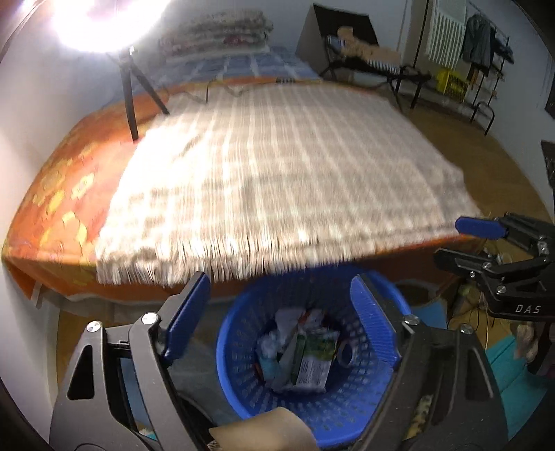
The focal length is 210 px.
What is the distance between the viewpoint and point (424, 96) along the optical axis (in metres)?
1.688

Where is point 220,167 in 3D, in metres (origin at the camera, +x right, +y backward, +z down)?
(-0.082, -0.290, -0.074)

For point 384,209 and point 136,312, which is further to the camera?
point 136,312

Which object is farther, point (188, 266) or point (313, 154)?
point (313, 154)

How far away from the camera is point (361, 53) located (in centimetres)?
106.1

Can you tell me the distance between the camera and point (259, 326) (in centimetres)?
36.3

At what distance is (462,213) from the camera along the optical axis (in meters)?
0.283

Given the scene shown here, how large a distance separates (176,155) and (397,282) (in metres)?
0.495

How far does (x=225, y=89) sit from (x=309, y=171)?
0.393 meters

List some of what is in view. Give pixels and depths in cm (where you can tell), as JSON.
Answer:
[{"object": "round blue perforated plastic basket", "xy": [243, 368]}, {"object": "green-and-white carton", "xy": [314, 357], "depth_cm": 33.8}]

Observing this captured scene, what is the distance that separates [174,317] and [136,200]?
24.3 cm

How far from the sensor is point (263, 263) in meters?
0.212

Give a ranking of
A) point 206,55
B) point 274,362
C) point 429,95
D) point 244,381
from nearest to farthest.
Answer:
point 244,381, point 274,362, point 206,55, point 429,95

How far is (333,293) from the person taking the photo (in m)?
0.333

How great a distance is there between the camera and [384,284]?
25.1cm

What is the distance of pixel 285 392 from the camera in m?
0.314

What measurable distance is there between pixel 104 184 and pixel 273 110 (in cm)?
36.4

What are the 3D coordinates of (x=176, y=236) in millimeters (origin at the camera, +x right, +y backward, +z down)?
(-116, -224, 19)
